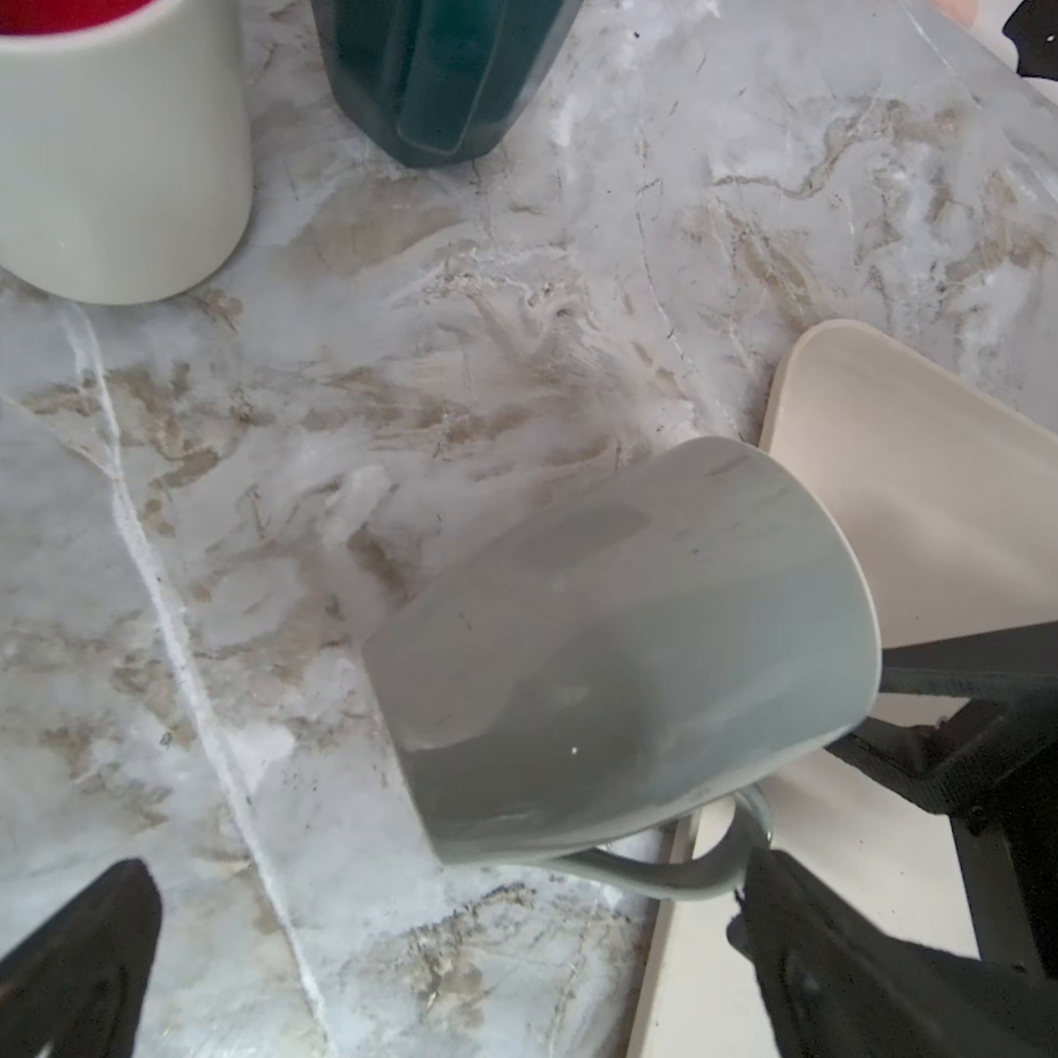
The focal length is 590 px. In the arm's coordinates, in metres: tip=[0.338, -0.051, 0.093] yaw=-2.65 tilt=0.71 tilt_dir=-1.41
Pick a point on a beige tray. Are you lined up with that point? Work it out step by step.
Beige tray: at (994, 514)
Spot straight below the gripper: (380, 792)
Error right in the picture ≈ 0.254 m
Error up in the picture ≈ 0.090 m
Picture right, in the arm's axes = (cos(yaw), sin(yaw)) = (cos(-2.65), sin(-2.65)) = (-0.882, -0.472)
Picture up, in the arm's axes = (-sin(yaw), cos(yaw)) = (0.472, -0.882)
Move = error right × picture right + error up × picture up = 0.254 × (-0.882, -0.472) + 0.090 × (0.472, -0.882) = (-0.182, -0.199) m
Target = tip + move = (0.338, -0.051) + (-0.182, -0.199) = (0.156, -0.250) m
Distance to move = √((-0.182)² + (-0.199)²) = 0.270 m
Lined up (within 0.02 m)? 0.270 ≥ 0.02, so no
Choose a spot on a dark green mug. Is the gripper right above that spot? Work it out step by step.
Dark green mug: at (435, 84)
Spot straight below the gripper: (380, 792)
Error right in the picture ≈ -0.002 m
Error up in the picture ≈ 0.146 m
Picture right, in the arm's axes = (cos(yaw), sin(yaw)) = (cos(-2.65), sin(-2.65)) = (-0.882, -0.472)
Picture up, in the arm's axes = (-sin(yaw), cos(yaw)) = (0.472, -0.882)
Move = error right × picture right + error up × picture up = -0.002 × (-0.882, -0.472) + 0.146 × (0.472, -0.882) = (0.071, -0.128) m
Target = tip + move = (0.338, -0.051) + (0.071, -0.128) = (0.409, -0.179) m
Distance to move = √(0.071² + (-0.128)²) = 0.146 m
Lined up (within 0.02 m)? 0.146 ≥ 0.02, so no
